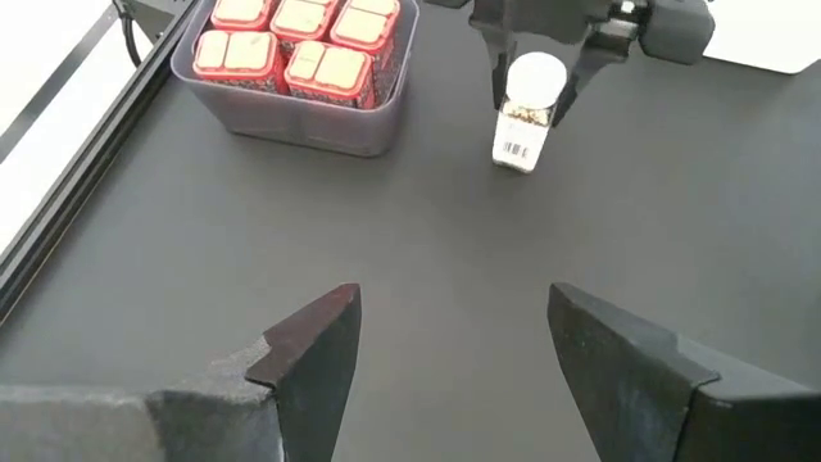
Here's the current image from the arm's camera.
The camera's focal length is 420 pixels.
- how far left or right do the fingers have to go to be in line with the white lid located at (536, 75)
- I'd say 0.082 metres right.
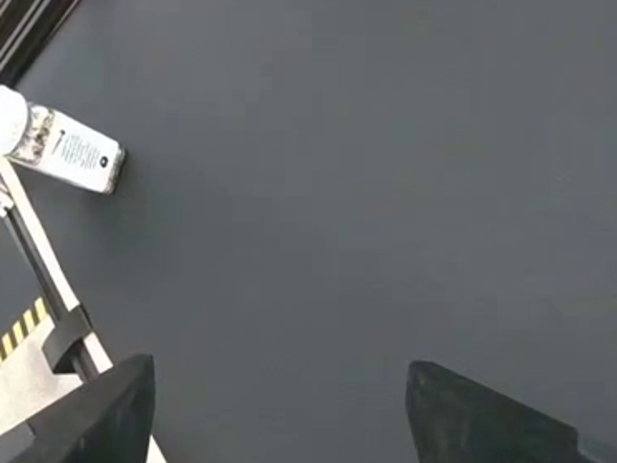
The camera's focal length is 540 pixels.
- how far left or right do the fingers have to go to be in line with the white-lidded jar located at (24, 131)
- I'd say 0.151 metres left.
